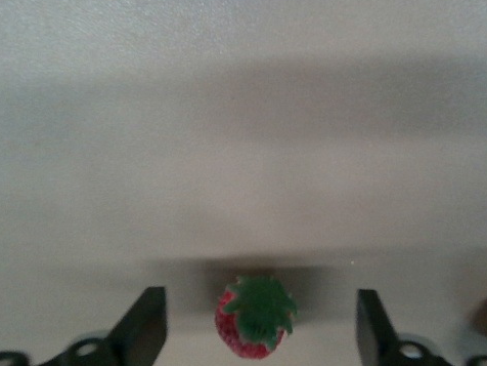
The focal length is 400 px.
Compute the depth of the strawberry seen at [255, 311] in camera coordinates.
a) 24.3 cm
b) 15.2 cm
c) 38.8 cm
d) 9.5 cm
b
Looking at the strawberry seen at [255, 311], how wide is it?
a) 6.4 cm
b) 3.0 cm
b
